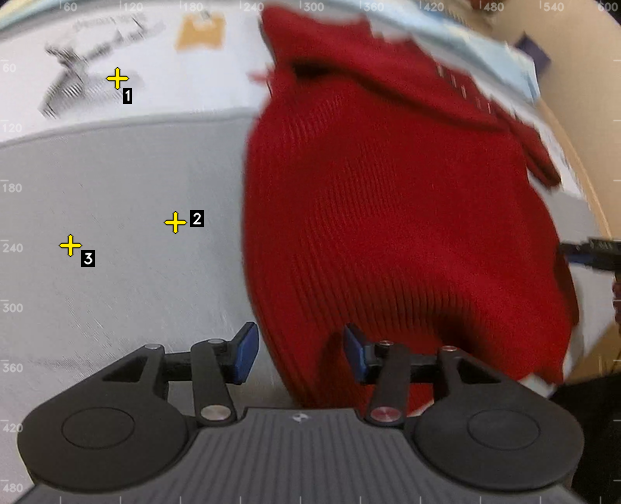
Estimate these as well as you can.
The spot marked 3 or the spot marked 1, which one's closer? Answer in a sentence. The spot marked 3 is closer to the camera.
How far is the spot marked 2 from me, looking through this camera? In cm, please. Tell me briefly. About 19.6 cm from the camera.
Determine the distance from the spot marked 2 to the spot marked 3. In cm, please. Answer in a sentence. It comes to 8.8 cm.
